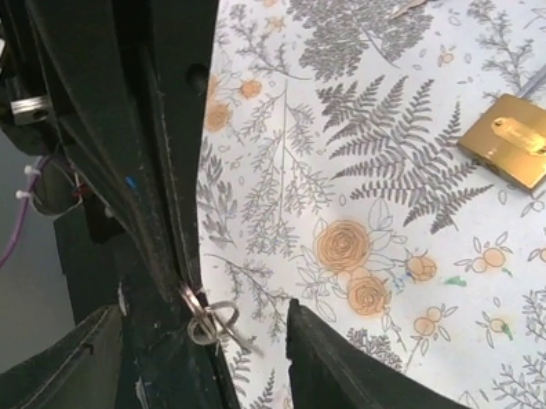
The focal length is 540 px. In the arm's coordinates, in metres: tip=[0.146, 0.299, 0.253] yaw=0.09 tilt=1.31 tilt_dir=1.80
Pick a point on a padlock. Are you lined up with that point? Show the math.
Padlock: at (519, 137)
Spot straight below the gripper: (389, 404)
Offset right in the picture ≈ 0.104 m
Offset up in the picture ≈ 0.154 m
Picture right, in the arm's axes = (cos(yaw), sin(yaw)) = (cos(0.09), sin(0.09)) = (0.996, 0.090)
Picture up, in the arm's axes = (-sin(yaw), cos(yaw)) = (-0.090, 0.996)
Move = offset right × picture right + offset up × picture up = 0.104 × (0.996, 0.090) + 0.154 × (-0.090, 0.996) = (0.090, 0.163) m
Goal = tip + move = (0.146, 0.299) + (0.090, 0.163) = (0.236, 0.462) m
Length of the move = √(0.090² + 0.163²) = 0.186 m
Lined up (within 0.02 m)? 0.186 ≥ 0.02, so no
